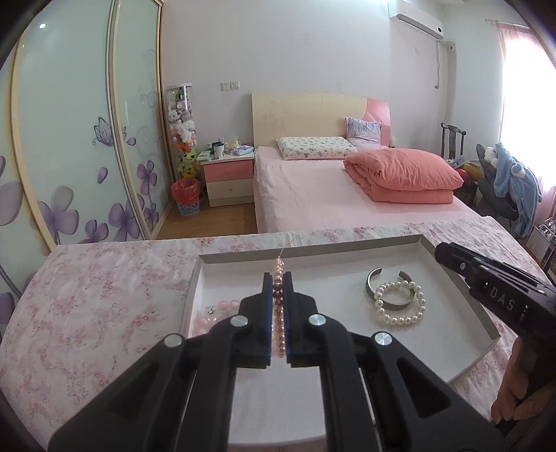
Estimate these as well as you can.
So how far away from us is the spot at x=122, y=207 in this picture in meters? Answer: 1.12 meters or so.
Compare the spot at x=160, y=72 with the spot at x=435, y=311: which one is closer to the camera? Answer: The spot at x=435, y=311 is in front.
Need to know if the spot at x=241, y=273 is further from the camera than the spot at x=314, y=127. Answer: No.
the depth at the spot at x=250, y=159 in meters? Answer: Around 1.74 meters.
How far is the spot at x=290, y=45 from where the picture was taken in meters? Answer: Maybe 1.49 meters.
